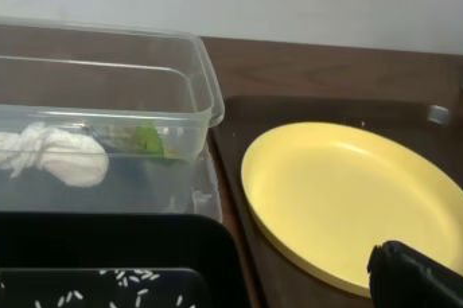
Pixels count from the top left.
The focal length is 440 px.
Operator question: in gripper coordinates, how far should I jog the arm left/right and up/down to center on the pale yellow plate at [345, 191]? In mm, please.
You'd move 137 millimeters right and 149 millimeters down.
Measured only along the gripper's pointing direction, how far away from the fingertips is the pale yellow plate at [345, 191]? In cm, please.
22.9 centimeters ahead.
